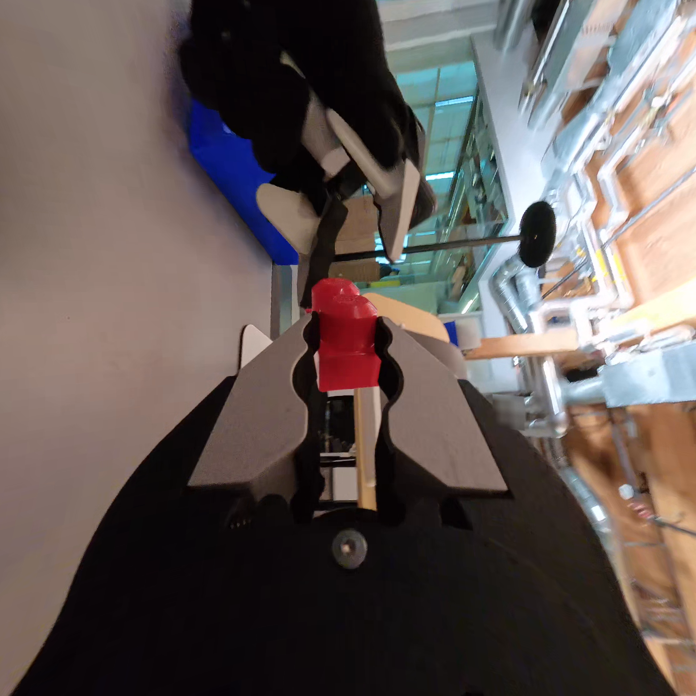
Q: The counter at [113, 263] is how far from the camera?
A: About 21.1 cm.
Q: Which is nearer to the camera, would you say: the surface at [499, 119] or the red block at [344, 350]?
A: The red block at [344, 350].
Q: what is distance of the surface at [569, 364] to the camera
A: About 323.4 cm.
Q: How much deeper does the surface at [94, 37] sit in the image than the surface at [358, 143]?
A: About 6.5 cm.
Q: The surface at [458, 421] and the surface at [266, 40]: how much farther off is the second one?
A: About 6.2 cm.
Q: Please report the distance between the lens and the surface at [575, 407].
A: About 356.2 cm.
